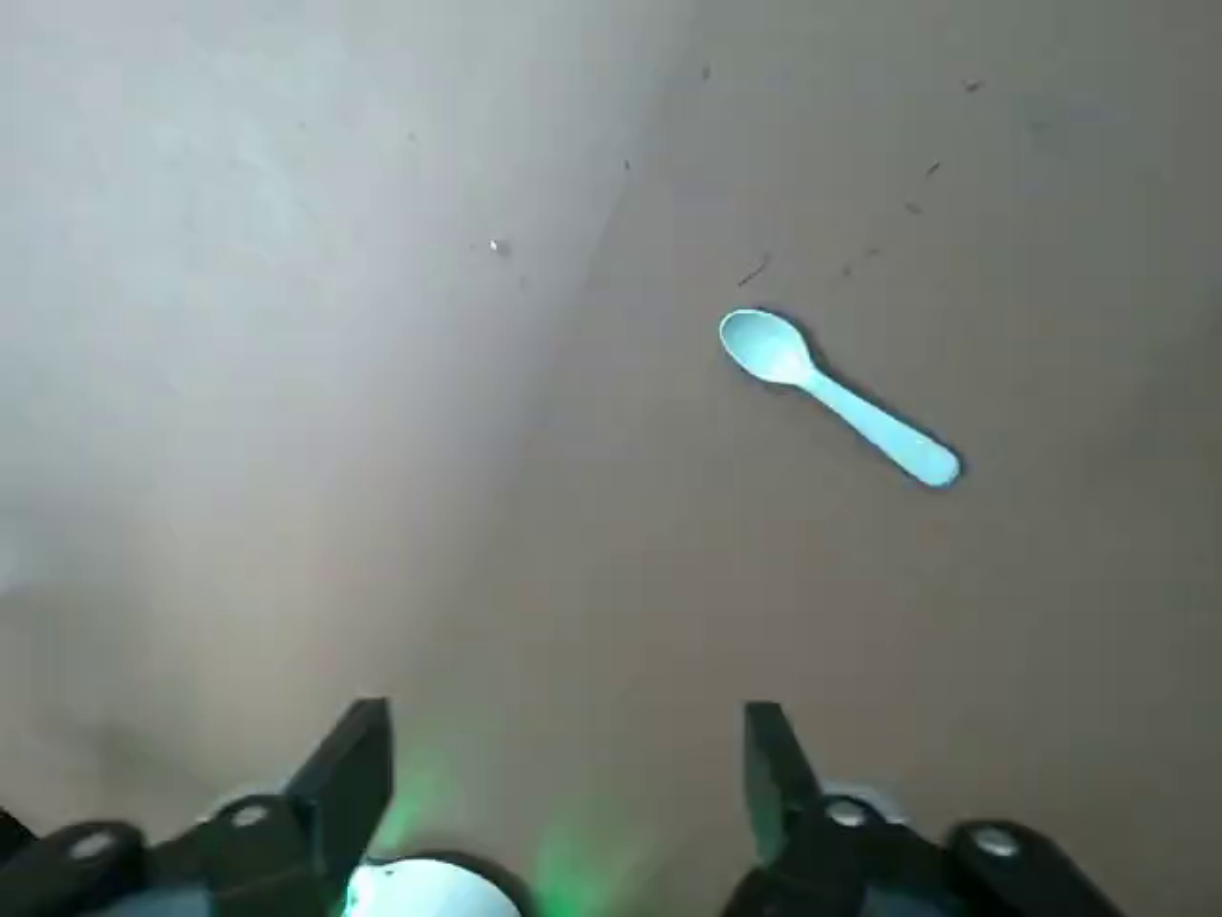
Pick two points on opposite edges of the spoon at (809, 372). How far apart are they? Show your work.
True size ~ 15.6 cm
Endpoints: (724, 319), (959, 467)
Apparent size = sqrt((959 - 724)**2 + (467 - 319)**2) = 278 px
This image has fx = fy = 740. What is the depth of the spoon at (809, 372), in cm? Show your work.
Depth = focal length * true size / apparent size = 740 * 15.6 / 278 = 41.5 cm
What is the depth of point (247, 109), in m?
0.404
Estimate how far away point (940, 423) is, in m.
0.411
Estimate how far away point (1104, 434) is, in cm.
39.8
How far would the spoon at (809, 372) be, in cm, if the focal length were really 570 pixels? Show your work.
Depth = focal length * true size / apparent size = 570 * 15.6 / 278 = 32.0 cm
